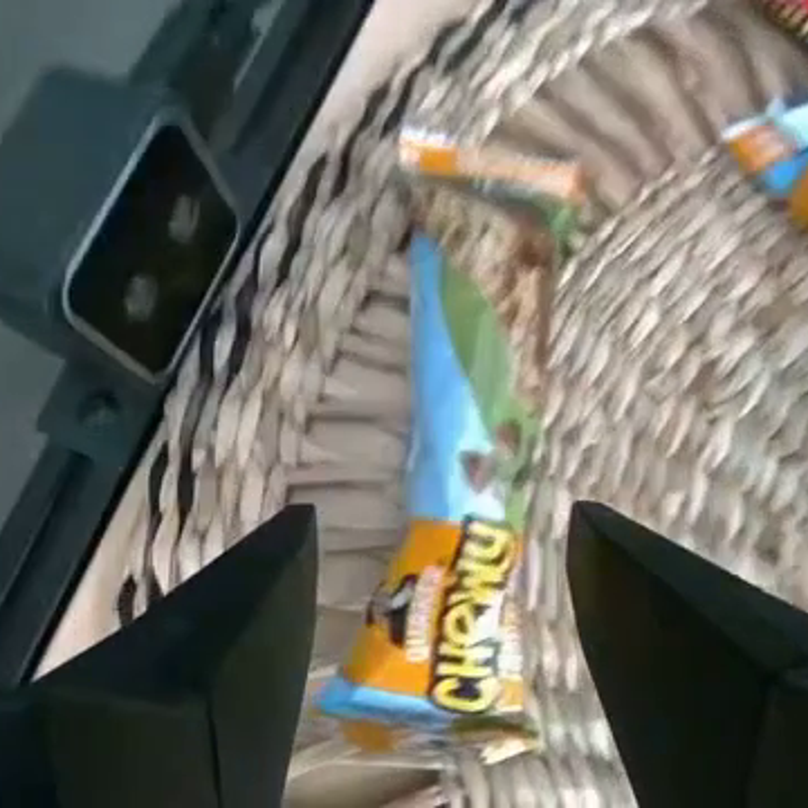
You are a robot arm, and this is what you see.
How deep is the tray @ (696,427) relative to the fingertips, in the gripper's pointing direction in centimetres? Leave out the unit.

4.8

In the wrist camera image, does the gripper need to move up or down to point straight at the tan-green bar @ (452,539)?

down

Would the tool's pointing direction hit within 3cm of the tray @ (696,427)? Yes or no?

No

What is the forward (approach-axis) distance from the jaw tips to the tan-green bar @ (452,539) in centimetres? Leave out the unit.

2.1

